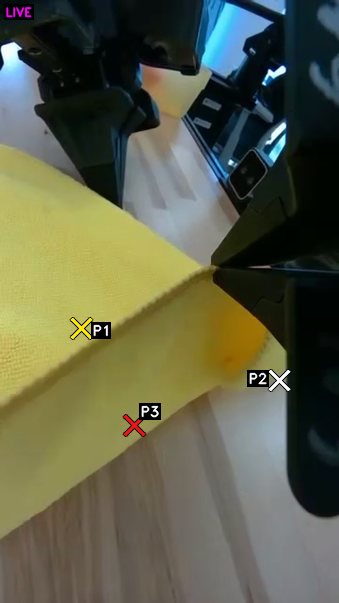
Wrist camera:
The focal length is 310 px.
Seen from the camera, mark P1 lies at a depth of 15 cm.
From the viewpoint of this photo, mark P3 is 14 cm away.
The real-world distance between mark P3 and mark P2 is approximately 11 cm.
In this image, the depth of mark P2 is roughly 21 cm.
